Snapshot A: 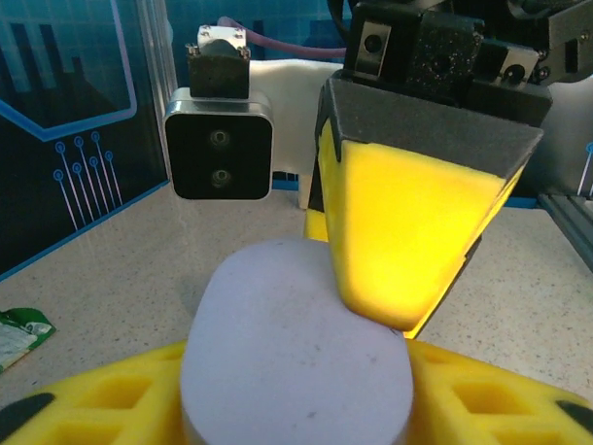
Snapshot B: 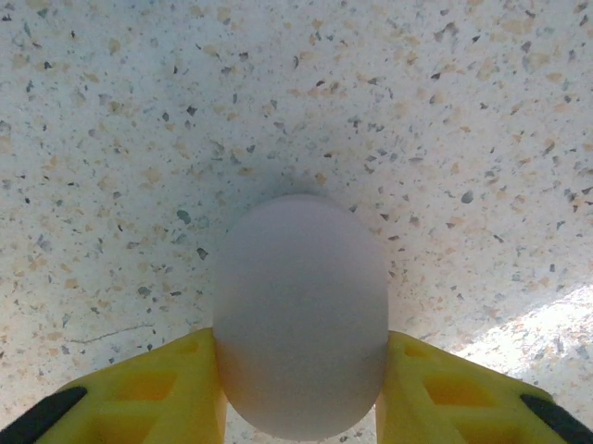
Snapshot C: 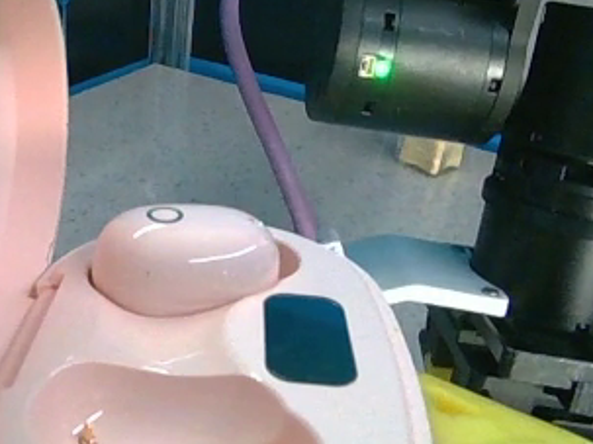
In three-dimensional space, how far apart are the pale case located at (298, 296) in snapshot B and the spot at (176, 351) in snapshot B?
approx. 29mm
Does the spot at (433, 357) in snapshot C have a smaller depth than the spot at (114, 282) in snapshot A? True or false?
true
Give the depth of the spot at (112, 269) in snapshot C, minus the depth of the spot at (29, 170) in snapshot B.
-24mm
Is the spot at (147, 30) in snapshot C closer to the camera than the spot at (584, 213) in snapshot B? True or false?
false
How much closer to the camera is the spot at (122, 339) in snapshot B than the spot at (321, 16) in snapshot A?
542mm
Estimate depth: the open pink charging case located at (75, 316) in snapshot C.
approx. 77mm
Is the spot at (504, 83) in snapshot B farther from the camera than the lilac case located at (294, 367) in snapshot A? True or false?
true
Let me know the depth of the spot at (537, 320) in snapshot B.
approx. 103mm
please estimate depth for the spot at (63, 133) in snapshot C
approx. 93mm
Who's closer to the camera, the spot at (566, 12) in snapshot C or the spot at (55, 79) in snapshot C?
the spot at (55, 79) in snapshot C
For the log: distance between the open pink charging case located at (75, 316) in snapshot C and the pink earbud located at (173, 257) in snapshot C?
approx. 12mm
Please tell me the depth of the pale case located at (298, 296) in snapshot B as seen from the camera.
approx. 78mm
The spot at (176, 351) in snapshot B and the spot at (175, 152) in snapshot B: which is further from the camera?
the spot at (175, 152) in snapshot B
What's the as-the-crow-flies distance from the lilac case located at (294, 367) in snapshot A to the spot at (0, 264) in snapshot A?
approx. 602mm
